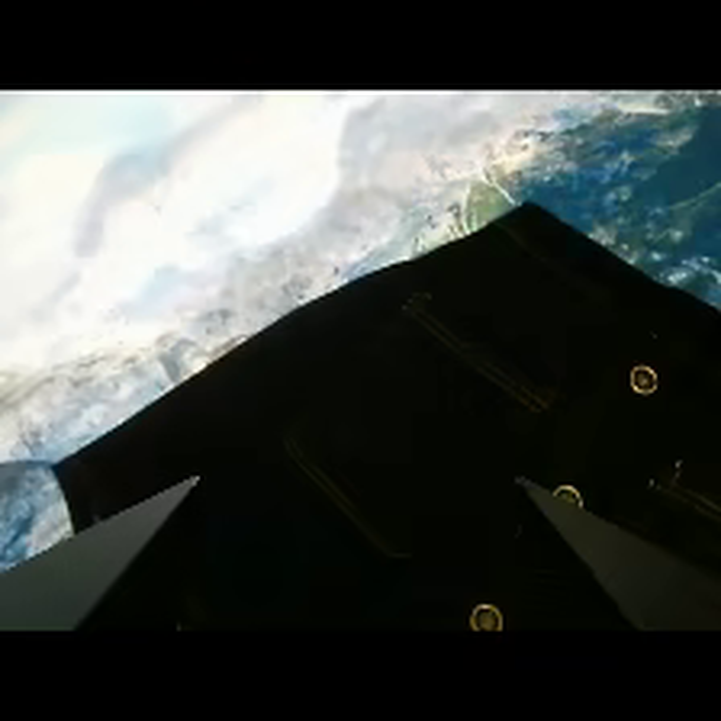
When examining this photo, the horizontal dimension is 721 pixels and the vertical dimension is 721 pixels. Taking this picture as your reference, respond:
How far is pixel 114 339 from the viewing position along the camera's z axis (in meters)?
0.604

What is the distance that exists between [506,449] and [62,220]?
1.390 ft

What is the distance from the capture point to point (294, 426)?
518 mm

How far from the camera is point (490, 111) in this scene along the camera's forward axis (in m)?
0.597

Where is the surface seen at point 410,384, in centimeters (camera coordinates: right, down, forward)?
(4.9, 0.8, 51.0)

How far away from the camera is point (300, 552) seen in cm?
47.9

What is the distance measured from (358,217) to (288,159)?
8.6cm

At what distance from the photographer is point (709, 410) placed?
1.530ft

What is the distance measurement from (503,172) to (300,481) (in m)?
0.275

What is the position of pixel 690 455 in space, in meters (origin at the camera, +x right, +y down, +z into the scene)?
(0.211, 0.049, 0.460)

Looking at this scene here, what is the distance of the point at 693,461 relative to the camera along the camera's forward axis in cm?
45.8

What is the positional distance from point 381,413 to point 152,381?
0.601 feet

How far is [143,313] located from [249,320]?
0.294 feet

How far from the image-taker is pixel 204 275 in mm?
605

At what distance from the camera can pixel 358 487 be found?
488 millimetres

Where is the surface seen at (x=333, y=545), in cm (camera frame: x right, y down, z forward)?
(-0.2, 10.6, 47.6)

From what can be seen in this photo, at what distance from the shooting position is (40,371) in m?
0.609

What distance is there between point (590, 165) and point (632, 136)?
3.7 cm

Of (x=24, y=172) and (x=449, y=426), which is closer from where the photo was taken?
(x=449, y=426)
